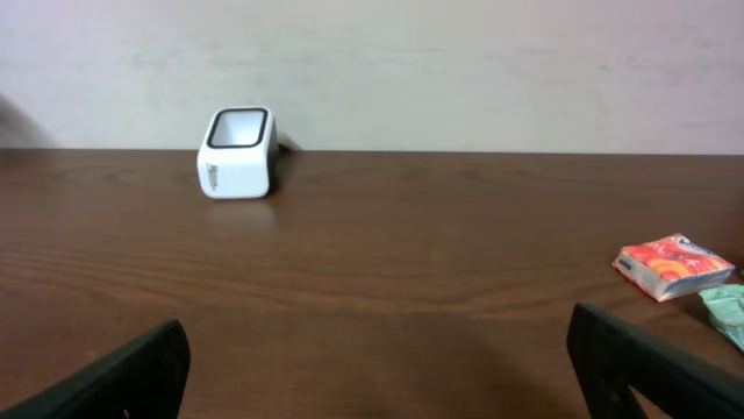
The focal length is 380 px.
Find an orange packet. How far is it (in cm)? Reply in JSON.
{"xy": [673, 267], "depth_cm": 31.7}
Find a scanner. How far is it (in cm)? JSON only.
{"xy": [238, 151], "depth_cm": 46.1}
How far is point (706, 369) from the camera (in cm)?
6.2
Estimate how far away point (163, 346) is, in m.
0.084
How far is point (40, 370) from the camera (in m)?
0.279
